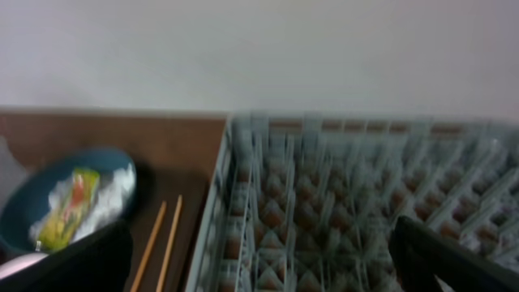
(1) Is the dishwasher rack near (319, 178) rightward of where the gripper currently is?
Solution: yes
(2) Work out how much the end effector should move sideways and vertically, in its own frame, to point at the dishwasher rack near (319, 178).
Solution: right 0.110 m and down 0.179 m
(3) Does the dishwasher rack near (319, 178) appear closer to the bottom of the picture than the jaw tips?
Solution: no
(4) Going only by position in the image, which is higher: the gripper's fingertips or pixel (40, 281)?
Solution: the gripper's fingertips
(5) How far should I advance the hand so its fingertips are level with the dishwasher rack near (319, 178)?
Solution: 0.334 m
